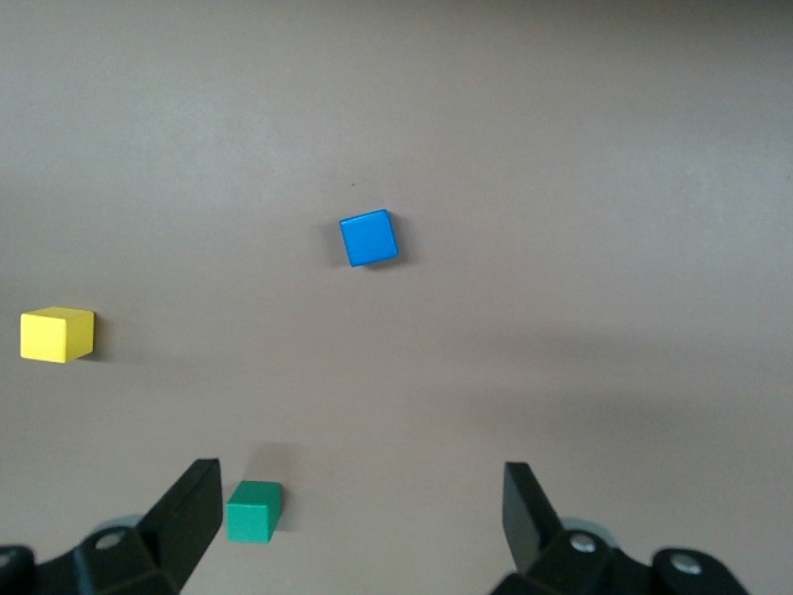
the blue block at x=368, y=237 width (real): 5.3 centimetres.
straight-line distance the blue block at x=368, y=237 to the yellow block at x=58, y=335: 35.0 centimetres.
